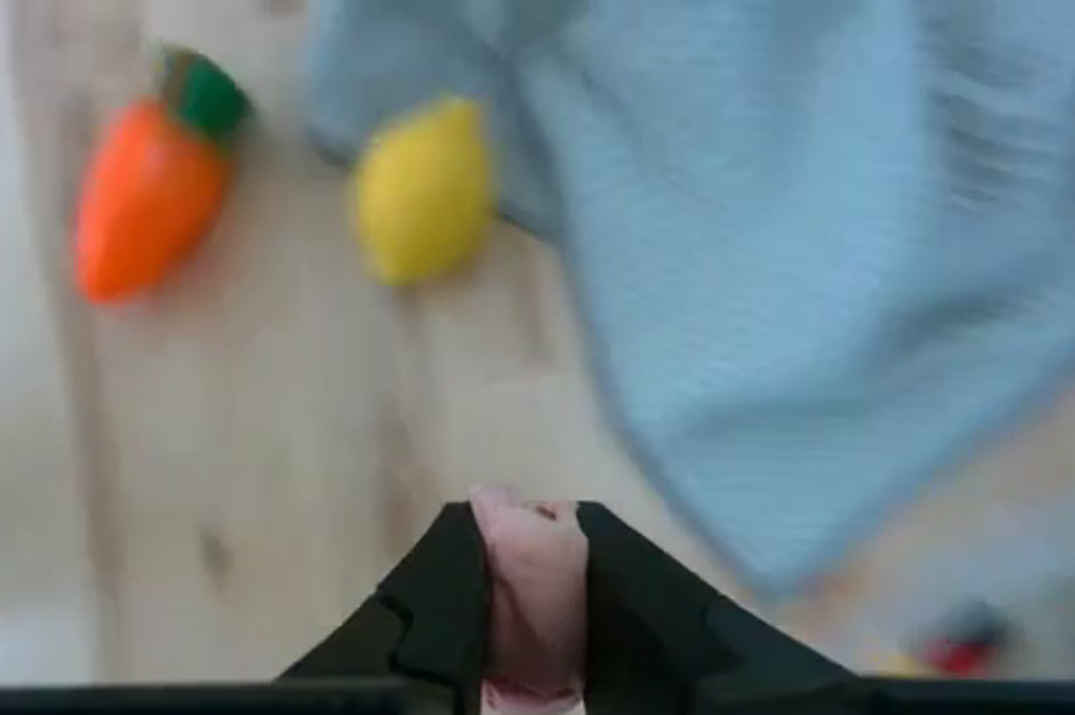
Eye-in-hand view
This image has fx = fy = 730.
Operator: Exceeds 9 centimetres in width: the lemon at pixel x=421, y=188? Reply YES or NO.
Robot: NO
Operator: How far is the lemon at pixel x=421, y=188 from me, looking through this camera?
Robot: about 22.1 centimetres
